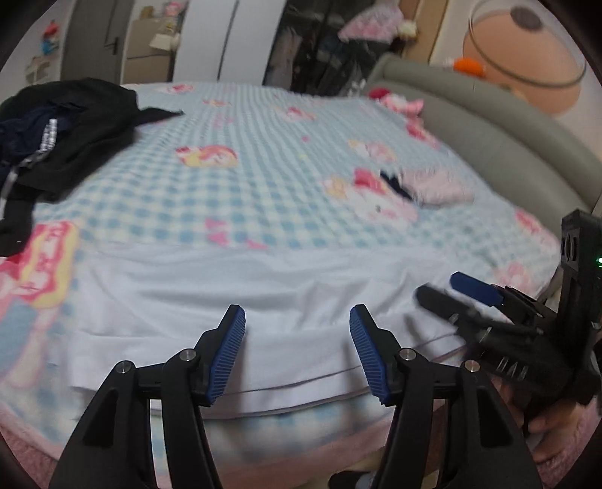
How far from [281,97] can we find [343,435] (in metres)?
1.199

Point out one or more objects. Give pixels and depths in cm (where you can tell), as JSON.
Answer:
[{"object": "grey headboard", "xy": [489, 147]}, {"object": "white garment", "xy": [233, 293], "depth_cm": 15.0}]

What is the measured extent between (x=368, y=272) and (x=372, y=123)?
2.685ft

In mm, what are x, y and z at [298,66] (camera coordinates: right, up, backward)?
(28, 1616, -1576)

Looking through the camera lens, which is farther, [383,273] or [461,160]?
[461,160]

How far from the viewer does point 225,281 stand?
0.158m

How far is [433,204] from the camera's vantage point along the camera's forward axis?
1.368 feet

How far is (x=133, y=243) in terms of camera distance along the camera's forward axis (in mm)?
180

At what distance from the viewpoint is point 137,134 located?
15.14 inches

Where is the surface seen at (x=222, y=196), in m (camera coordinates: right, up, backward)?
(-0.090, 0.065, -0.271)

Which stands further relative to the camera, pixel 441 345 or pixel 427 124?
pixel 427 124

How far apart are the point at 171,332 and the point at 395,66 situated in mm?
1678

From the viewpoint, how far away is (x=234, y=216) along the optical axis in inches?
9.89

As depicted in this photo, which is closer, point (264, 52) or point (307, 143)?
point (307, 143)

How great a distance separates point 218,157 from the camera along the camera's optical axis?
14.24 inches

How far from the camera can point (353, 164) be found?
1.650 feet

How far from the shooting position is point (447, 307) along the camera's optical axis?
0.125 meters

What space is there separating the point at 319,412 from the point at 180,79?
7.061 feet
